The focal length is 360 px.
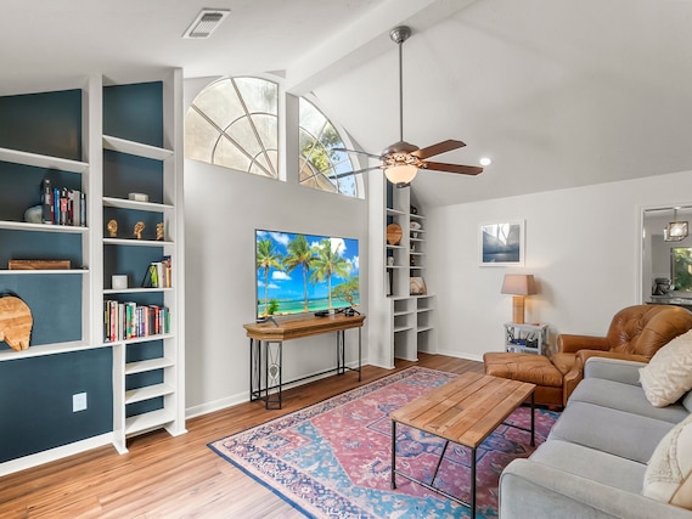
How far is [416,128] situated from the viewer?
4.22 meters

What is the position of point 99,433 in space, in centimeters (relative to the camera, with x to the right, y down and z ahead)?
(-186, 131, 281)

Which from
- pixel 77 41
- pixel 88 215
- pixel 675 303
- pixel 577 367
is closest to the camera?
pixel 77 41

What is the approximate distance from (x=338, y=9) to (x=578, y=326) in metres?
4.29

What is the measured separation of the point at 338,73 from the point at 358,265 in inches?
91.3

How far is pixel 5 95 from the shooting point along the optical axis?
2.43m

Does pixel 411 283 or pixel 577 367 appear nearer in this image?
pixel 577 367

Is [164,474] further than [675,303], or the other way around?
[675,303]

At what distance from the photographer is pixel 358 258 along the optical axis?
483cm

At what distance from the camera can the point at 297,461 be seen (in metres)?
2.48

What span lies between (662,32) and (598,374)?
8.49 ft

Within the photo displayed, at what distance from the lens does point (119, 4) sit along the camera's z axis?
188cm

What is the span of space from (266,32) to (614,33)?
2586 millimetres

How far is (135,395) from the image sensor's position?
2.86m

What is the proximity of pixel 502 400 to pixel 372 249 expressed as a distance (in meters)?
2.91

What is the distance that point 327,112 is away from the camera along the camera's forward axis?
182 inches

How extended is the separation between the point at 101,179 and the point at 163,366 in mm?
1479

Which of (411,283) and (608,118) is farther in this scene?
(411,283)

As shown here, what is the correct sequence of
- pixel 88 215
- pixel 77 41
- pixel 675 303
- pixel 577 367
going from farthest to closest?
pixel 675 303 > pixel 577 367 > pixel 88 215 > pixel 77 41

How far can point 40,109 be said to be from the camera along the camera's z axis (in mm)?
2590

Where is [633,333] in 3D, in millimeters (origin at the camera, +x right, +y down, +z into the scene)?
(2810, 726, 3430)

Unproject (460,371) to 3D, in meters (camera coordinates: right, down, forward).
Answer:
(1.47, 1.44, 4.60)

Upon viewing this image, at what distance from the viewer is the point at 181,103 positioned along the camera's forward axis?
2973mm
